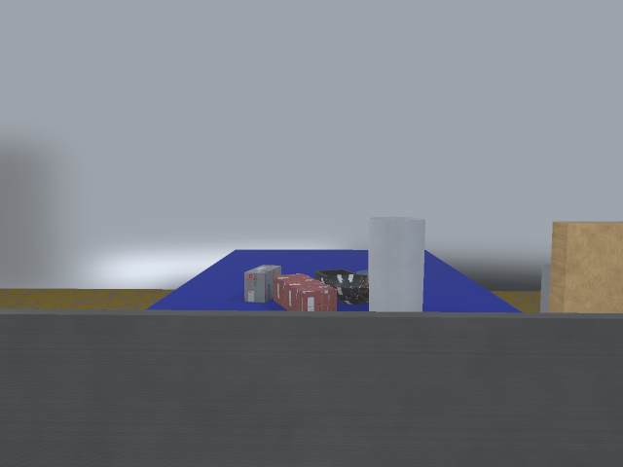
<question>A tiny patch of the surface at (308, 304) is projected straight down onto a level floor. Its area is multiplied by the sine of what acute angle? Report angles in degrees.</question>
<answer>0 deg</answer>
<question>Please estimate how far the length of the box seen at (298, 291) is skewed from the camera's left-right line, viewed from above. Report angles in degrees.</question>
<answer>68 deg</answer>
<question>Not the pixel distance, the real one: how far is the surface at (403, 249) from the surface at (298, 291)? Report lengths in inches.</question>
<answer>8.3 in</answer>
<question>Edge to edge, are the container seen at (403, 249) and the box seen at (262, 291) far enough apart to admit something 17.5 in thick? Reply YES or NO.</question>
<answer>NO</answer>
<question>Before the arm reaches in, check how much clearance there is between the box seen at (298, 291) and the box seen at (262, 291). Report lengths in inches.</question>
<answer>0.4 in</answer>
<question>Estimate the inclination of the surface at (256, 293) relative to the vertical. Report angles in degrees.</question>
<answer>0 deg</answer>
